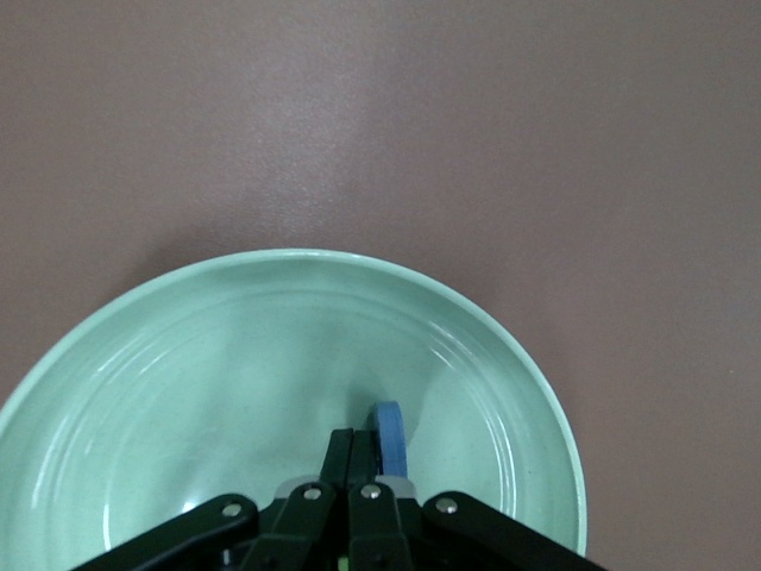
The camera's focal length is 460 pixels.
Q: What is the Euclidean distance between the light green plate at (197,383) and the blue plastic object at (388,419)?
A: 6.8 centimeters
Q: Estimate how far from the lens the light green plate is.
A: 16.0 centimeters
